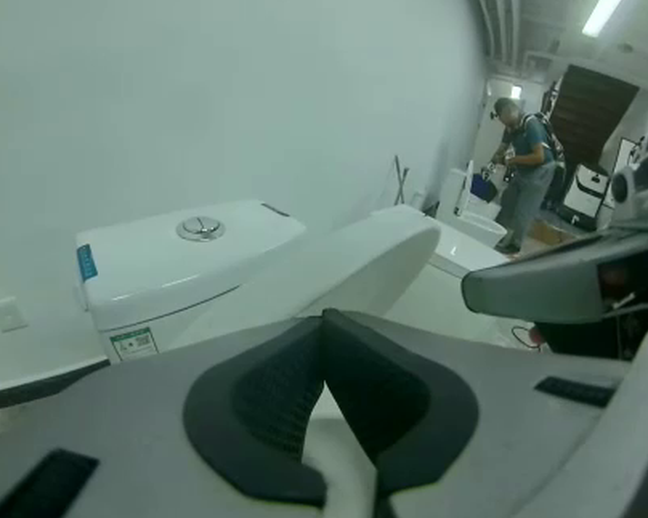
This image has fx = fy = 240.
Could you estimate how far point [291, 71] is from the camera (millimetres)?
594
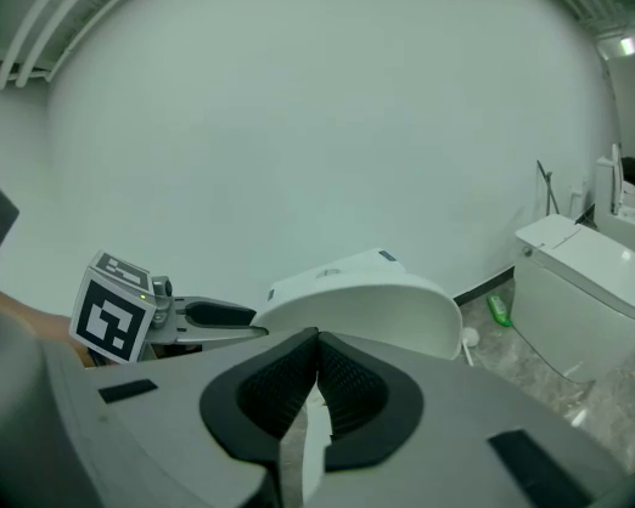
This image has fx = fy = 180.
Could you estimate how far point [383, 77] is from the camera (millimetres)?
497
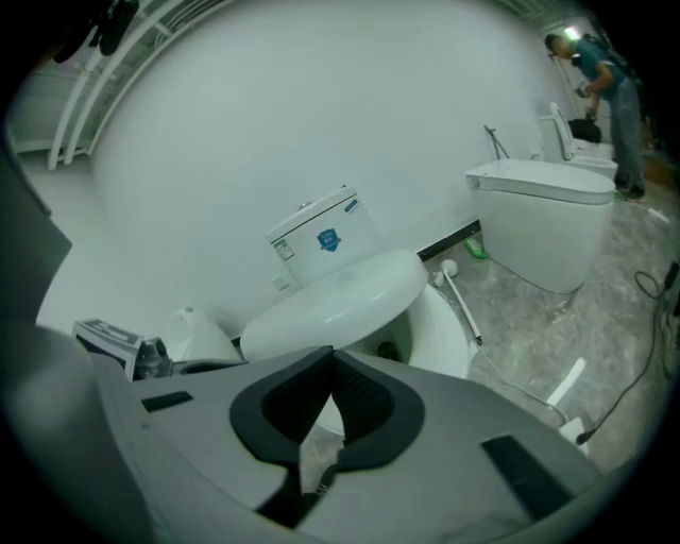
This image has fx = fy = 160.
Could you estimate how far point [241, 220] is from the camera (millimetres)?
828
